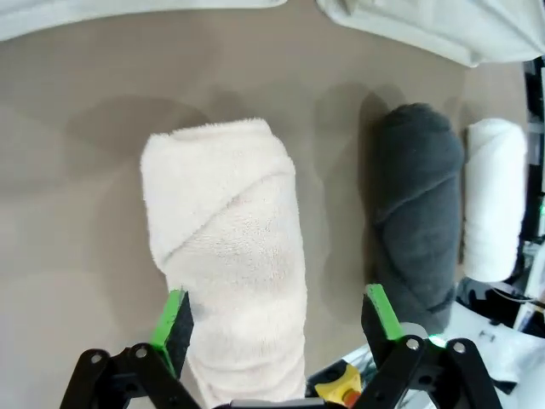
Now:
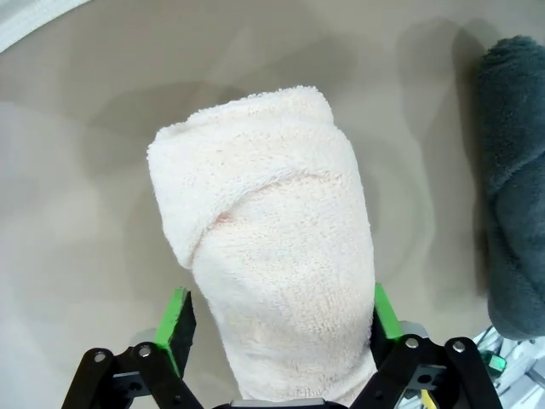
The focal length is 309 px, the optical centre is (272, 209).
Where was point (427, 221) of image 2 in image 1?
[325, 242]
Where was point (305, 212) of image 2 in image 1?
[248, 220]
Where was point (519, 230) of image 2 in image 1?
[402, 252]
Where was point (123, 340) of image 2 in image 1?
[64, 334]
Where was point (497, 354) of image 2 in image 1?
hidden
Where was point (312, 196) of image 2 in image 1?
[253, 209]
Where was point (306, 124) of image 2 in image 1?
[253, 159]
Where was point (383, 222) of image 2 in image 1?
hidden
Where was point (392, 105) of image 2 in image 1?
[306, 149]
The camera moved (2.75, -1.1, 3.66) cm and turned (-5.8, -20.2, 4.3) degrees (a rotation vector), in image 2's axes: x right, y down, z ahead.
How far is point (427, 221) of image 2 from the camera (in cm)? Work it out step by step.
In image 1: (325, 242)
Lens distortion: too large to triangulate
Estimated depth ~ 19.0 cm
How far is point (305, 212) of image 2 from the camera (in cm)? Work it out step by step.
In image 1: (248, 220)
Lens distortion: small
Corrected for the turn = (248, 220) rotated by (5.8, 20.2, -4.3) degrees = (359, 186)
Disparity in x = 359 - 305 = 54 px
Pixels from centre = 359 - 272 = 87 px
Depth = (focal length * move right - pixels from centre * move ahead) / disparity = (309 * 2.75 - 87 * 3.66) / 54 = (849.75 - 318.42) / 54 = 531.33 / 54 = 9.8 cm
